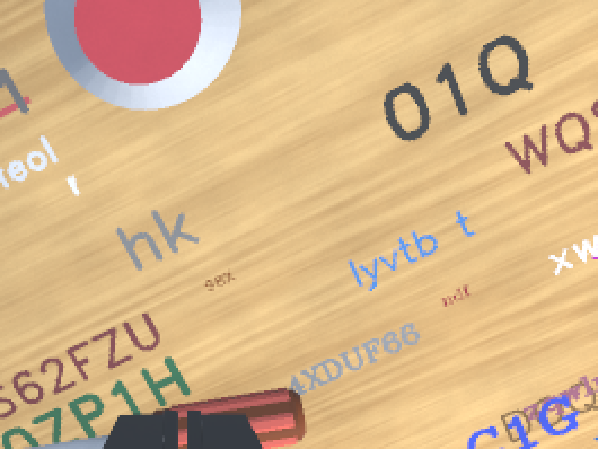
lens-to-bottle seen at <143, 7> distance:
183 mm
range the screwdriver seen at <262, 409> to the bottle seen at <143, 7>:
206 mm
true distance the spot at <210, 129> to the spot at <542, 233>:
151 mm
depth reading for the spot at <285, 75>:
317 mm
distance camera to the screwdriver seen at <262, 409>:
341 mm
